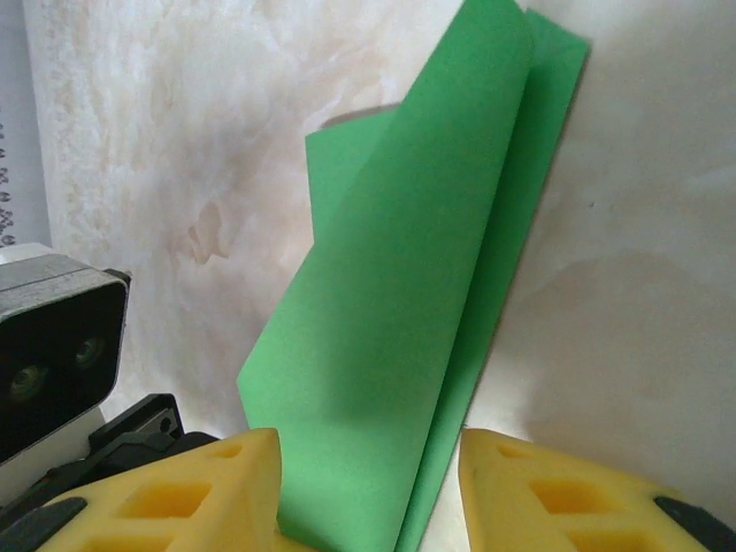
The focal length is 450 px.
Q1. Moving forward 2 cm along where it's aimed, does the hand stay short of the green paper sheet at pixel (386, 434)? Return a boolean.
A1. False

